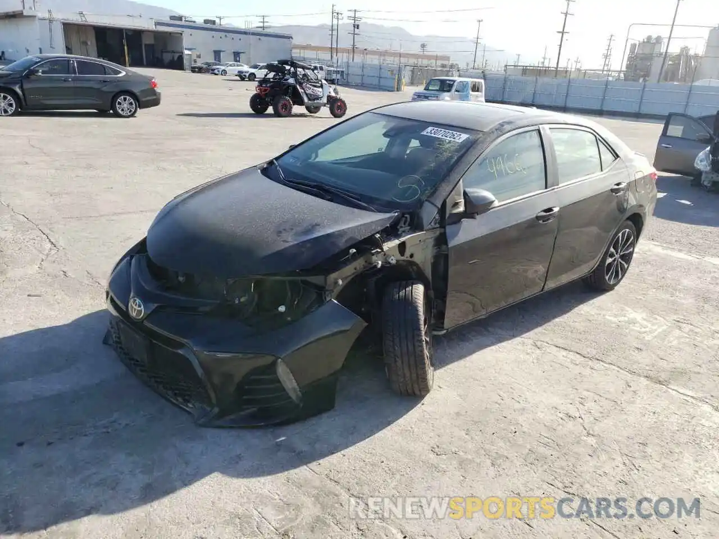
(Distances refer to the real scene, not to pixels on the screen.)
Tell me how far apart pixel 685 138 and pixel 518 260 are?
29.4ft

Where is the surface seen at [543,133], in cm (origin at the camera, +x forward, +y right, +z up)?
(408, 133, 98)

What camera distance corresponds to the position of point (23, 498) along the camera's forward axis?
8.11 feet

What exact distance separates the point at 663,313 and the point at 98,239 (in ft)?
17.3

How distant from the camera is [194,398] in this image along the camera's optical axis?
9.66ft

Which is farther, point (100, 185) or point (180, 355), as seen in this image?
point (100, 185)

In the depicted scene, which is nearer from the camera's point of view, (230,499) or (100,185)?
(230,499)

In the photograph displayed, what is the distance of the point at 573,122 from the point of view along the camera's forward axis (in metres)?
4.45

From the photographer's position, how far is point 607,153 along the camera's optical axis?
4.70 m

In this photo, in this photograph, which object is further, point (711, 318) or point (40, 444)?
point (711, 318)

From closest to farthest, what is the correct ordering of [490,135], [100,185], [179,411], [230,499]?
[230,499] < [179,411] < [490,135] < [100,185]

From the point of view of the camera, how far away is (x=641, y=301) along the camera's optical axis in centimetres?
495

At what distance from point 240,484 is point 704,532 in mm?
2123

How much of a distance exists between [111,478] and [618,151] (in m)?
4.50

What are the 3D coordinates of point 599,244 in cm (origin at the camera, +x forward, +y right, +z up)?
(460, 196, 20)

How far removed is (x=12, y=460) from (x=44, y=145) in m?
9.17

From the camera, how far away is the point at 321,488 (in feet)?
8.69

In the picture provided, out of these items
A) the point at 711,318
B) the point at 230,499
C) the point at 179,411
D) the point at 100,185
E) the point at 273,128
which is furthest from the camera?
the point at 273,128

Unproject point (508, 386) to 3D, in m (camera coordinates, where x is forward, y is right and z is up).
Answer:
(3.57, 0.95, -0.74)

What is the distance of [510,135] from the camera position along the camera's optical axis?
12.6 ft

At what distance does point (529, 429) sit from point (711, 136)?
9.02m

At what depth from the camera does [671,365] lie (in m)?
3.93

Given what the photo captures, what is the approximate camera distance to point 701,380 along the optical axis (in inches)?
148
